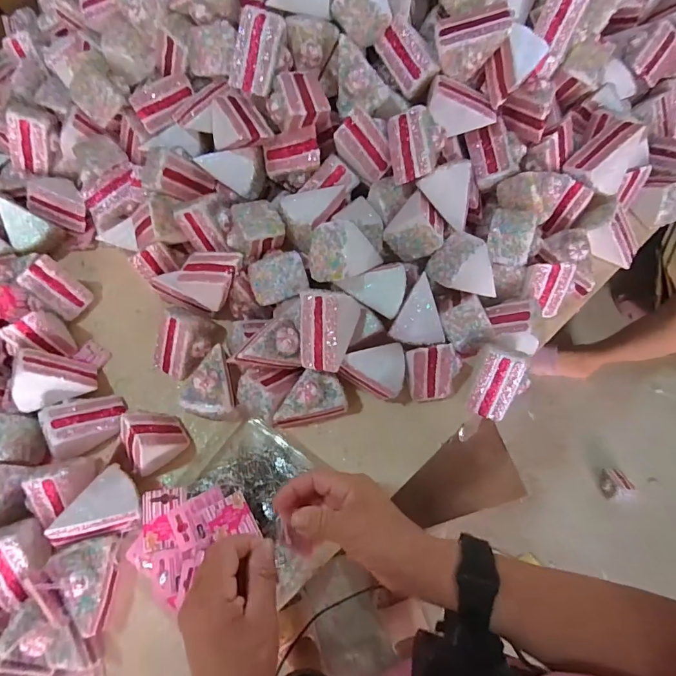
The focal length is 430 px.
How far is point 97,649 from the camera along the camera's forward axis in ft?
1.498

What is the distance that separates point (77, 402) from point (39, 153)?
0.435 m

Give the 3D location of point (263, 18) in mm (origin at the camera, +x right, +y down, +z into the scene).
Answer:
(-93, -400, 534)

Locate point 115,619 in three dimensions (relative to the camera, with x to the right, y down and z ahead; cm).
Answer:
(-24.9, 31.6, 47.8)

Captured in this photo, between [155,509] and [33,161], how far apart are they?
0.603 meters

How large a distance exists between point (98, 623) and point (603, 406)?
59.66 inches

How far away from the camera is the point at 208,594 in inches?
11.12

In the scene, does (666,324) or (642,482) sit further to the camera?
(642,482)

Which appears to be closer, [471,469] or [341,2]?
[341,2]

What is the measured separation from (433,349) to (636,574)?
1.338 metres

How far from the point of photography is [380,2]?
0.549 meters

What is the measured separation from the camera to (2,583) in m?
0.463

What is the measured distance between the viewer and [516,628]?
304 mm

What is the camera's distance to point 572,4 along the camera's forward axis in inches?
23.05

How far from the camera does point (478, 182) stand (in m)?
0.595

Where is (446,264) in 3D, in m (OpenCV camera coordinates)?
(0.133, -0.091, 0.523)

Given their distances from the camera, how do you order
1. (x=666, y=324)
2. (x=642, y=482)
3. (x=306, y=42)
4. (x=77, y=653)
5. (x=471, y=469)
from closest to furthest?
(x=77, y=653) < (x=306, y=42) < (x=471, y=469) < (x=666, y=324) < (x=642, y=482)

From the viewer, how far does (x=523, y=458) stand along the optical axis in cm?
133.2

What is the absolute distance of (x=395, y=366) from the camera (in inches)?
21.00

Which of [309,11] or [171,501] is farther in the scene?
[309,11]

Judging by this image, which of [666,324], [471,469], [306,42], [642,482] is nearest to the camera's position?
[306,42]

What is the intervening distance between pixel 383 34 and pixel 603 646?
2.293 feet

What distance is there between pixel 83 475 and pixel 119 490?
77 mm
